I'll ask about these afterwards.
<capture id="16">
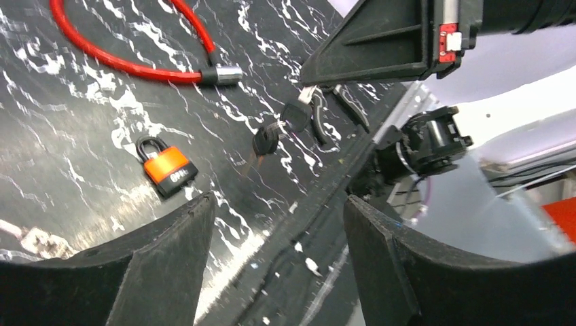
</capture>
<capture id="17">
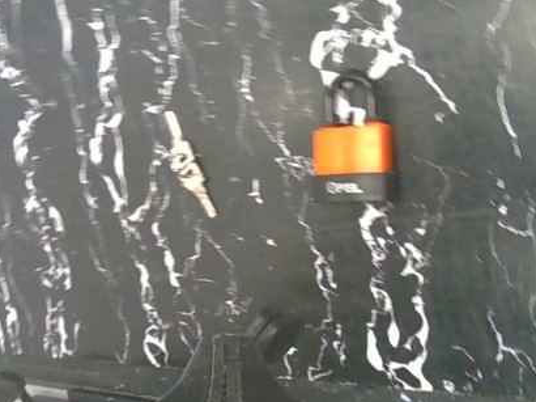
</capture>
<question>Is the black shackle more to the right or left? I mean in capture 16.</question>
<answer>left</answer>
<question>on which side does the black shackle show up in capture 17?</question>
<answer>right</answer>
